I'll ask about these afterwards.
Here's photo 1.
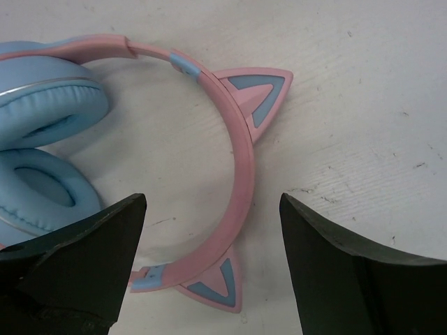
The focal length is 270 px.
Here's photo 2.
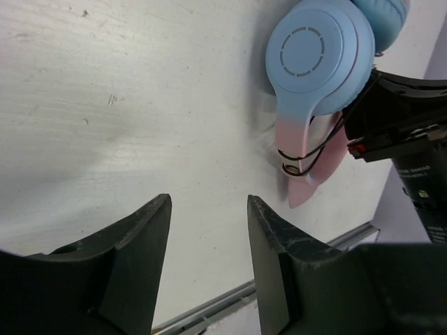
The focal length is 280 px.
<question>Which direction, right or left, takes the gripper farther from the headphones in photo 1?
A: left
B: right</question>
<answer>B</answer>
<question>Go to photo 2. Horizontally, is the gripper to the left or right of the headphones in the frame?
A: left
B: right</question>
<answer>A</answer>
